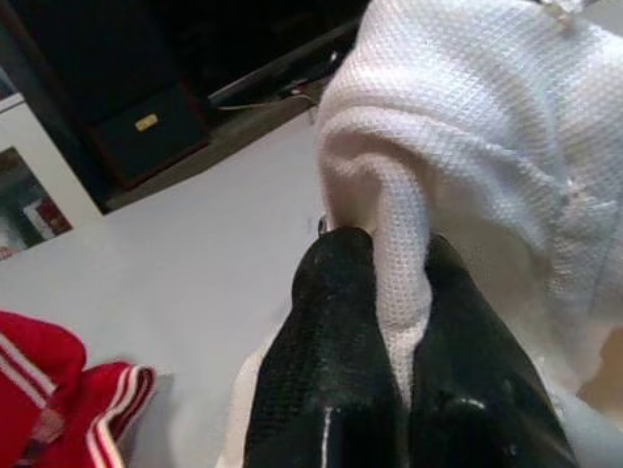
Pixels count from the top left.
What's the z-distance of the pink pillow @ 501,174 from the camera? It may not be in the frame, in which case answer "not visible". not visible
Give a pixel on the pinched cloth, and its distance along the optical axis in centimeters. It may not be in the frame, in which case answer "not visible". 492,125, 6.9 cm
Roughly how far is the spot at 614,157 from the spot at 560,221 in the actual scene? Roughly 1.2 cm.
